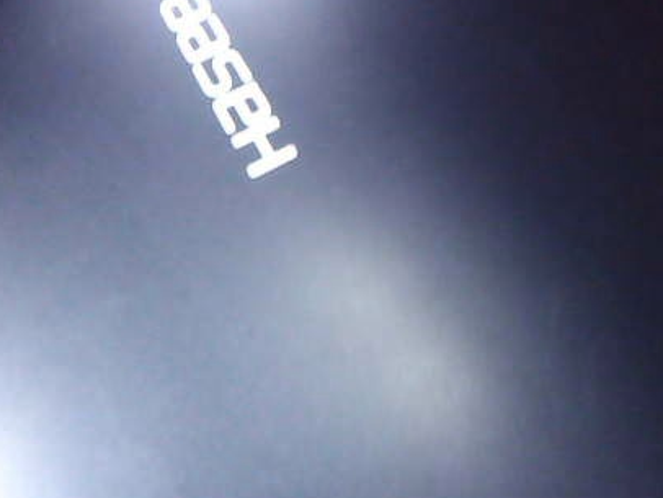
extra depth of the spot at (539, 56) over the spot at (489, 497) (m): 0.03
the spot at (294, 369) z-depth (m): 0.16
the spot at (20, 348) depth (m): 0.17
farther from viewpoint the spot at (320, 165) vs the spot at (629, 443): spot at (320, 165)
the spot at (288, 430) observed depth (m): 0.16
dist the spot at (320, 165) to the spot at (20, 348) (m): 0.08
